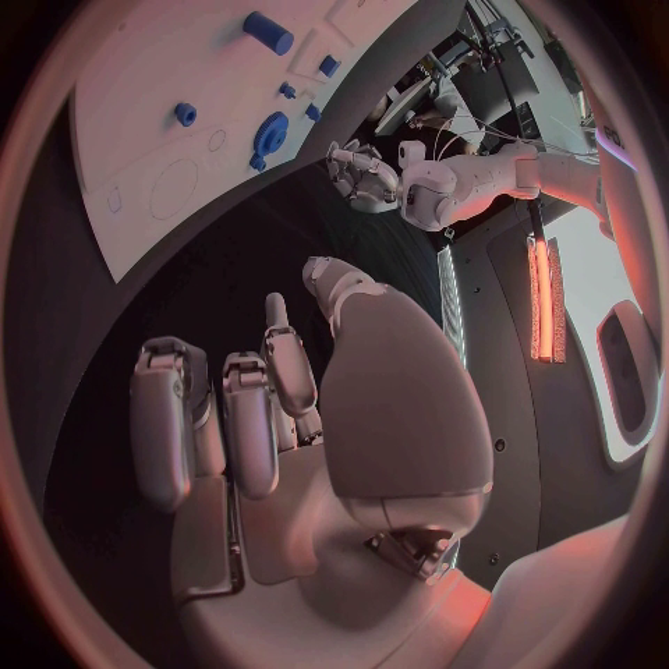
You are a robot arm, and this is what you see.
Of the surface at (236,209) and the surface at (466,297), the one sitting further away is the surface at (466,297).
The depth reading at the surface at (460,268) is 2.21 m.
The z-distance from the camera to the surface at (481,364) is 1.46 m.
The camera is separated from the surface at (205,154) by 0.14 m.
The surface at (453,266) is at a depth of 2.31 m.
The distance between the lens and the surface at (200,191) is 0.18 m.
